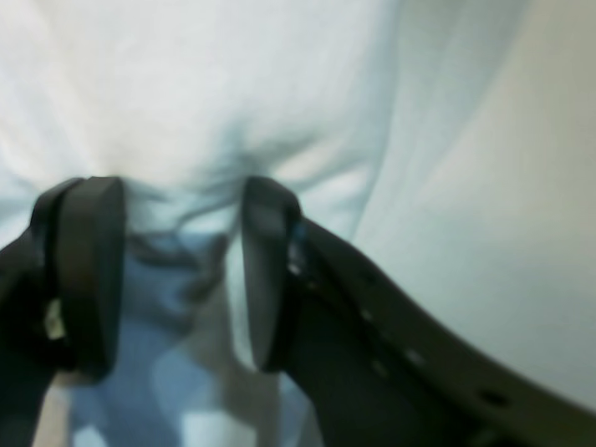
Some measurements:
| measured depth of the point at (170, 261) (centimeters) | 11 |
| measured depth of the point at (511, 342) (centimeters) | 17 |
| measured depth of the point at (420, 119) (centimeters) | 17 |
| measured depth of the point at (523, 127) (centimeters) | 17 |
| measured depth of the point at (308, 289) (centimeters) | 8 |
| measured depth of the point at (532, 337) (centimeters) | 17 |
